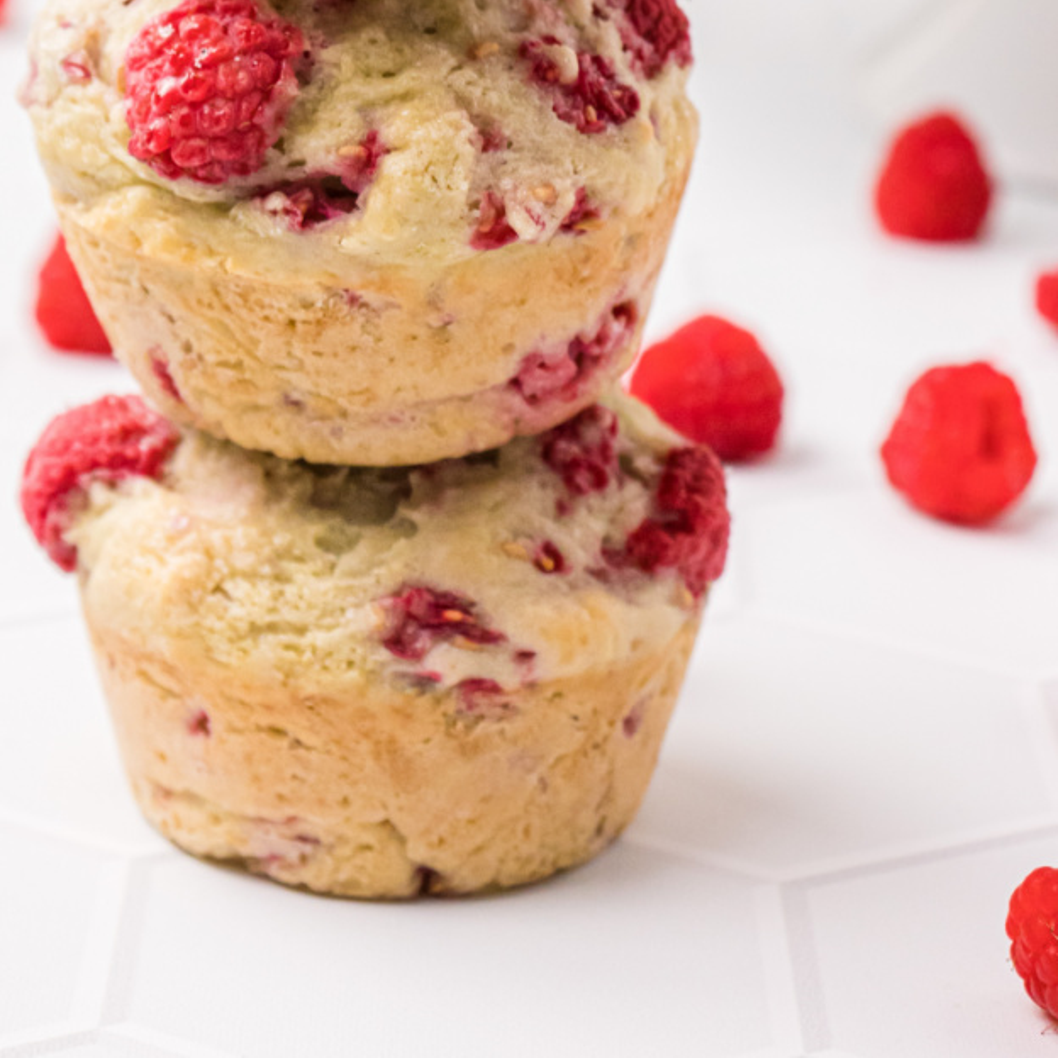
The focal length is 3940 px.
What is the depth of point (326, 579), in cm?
42.9
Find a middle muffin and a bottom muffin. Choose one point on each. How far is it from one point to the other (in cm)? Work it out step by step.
Middle muffin: pixel (367, 183), depth ≈ 41.1 cm
Bottom muffin: pixel (384, 638), depth ≈ 42.5 cm
Offset in the image plane ≈ 4.9 cm
Depth offset = 42.5 - 41.1 = 1.4 cm
Distance = √(offset in the image plane² + depth offset²) = √(4.9² + 1.4²) = 5.1 cm
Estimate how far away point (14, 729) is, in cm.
47.0
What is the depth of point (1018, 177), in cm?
65.4
